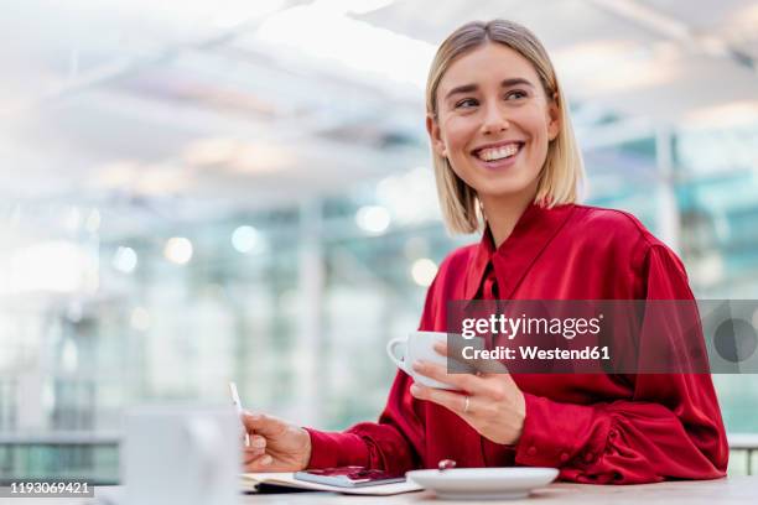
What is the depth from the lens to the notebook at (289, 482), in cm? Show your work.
Edge pixels: (242, 482), (419, 486)
Actual size across the view ≈ 23.0 cm
Size in pixels = √((419 − 242)² + (486 − 482)²) = 177 px
Focal length ≈ 980 px
Depth = focal length × actual size ÷ size in pixels = 980 × 23.0 ÷ 177 = 127.3 cm
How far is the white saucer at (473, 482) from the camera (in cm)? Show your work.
Edge pixels: (406, 480), (558, 476)
Actual size across the view ≈ 16.9 cm
Size in pixels = √((558 − 406)² + (480 − 476)²) = 152 px
Depth = focal length × actual size ÷ size in pixels = 980 × 16.9 ÷ 152 = 109.0 cm
